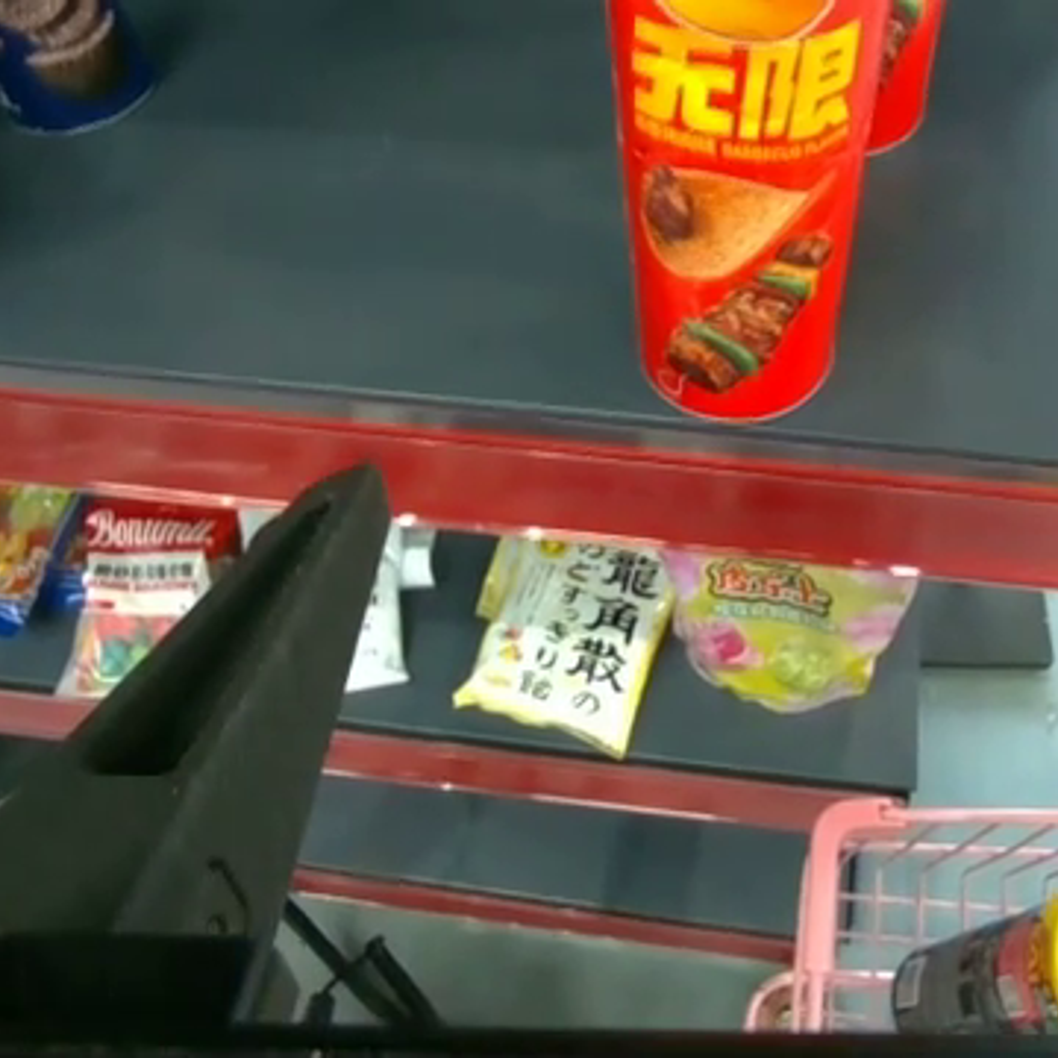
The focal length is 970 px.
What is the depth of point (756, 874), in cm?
99.3
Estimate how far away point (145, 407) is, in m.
0.333
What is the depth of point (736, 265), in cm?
24.4
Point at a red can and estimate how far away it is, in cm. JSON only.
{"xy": [745, 72], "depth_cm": 19.3}
